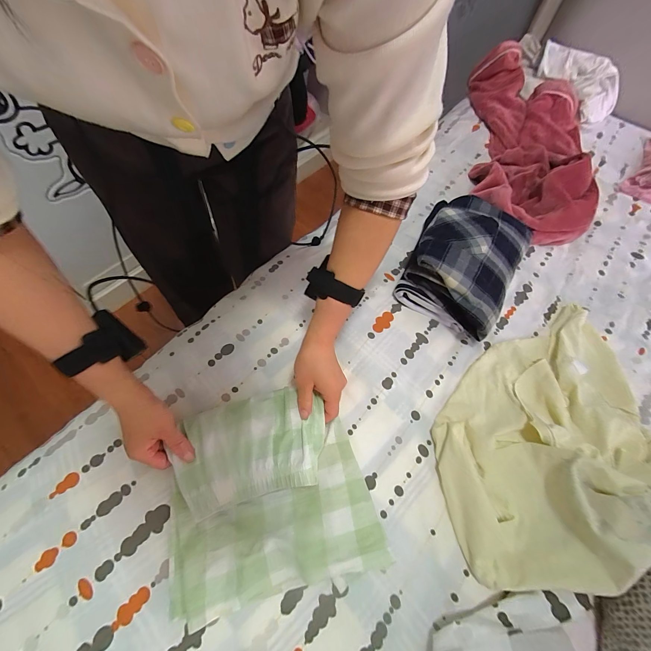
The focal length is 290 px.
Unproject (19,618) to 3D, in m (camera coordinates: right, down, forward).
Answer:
(-0.320, 0.306, 0.303)

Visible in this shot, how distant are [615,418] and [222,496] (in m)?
0.560

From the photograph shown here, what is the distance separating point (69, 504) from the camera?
0.355 m

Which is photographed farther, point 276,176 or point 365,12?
point 276,176

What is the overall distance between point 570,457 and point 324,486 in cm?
31.3

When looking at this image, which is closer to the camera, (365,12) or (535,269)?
(365,12)

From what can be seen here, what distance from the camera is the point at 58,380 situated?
106.6cm

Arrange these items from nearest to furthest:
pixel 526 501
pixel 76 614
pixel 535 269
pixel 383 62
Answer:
1. pixel 383 62
2. pixel 76 614
3. pixel 526 501
4. pixel 535 269

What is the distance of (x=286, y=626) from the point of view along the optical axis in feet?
1.035

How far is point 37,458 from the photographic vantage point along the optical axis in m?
0.396

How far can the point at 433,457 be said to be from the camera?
0.409 meters

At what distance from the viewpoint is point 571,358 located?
483 millimetres

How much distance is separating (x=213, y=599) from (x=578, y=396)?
0.556 meters

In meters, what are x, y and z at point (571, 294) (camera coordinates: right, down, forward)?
(0.499, -0.063, 0.587)

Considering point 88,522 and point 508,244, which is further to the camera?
point 508,244

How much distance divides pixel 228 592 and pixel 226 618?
26 mm

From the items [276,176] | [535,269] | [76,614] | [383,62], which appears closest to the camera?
[383,62]

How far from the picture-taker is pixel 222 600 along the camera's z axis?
0.311 metres

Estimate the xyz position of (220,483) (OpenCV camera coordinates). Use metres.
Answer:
(-0.125, 0.188, 0.346)

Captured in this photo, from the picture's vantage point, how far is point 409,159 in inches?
10.83

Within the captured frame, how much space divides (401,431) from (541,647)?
240 millimetres

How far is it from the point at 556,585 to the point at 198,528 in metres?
0.413

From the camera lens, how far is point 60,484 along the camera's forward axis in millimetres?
367
